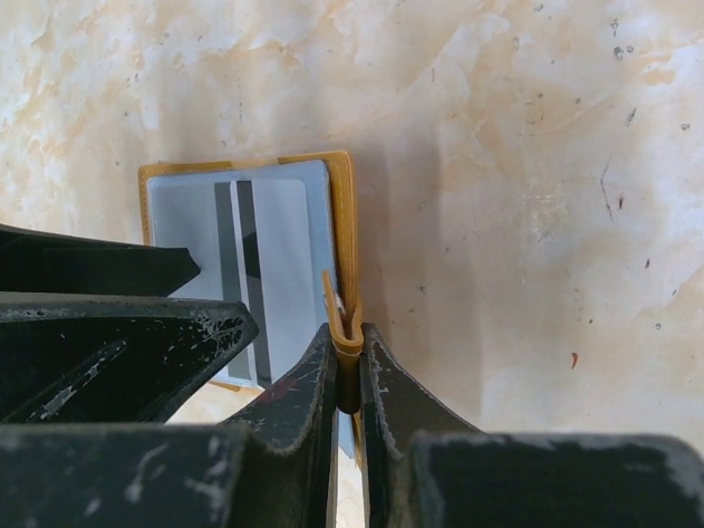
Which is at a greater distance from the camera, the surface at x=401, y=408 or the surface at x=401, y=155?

surface at x=401, y=155

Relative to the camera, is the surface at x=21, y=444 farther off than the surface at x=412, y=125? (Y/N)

N

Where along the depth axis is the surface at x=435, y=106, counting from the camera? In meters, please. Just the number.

0.160

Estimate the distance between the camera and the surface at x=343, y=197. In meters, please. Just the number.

0.165

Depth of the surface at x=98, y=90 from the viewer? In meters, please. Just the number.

0.255

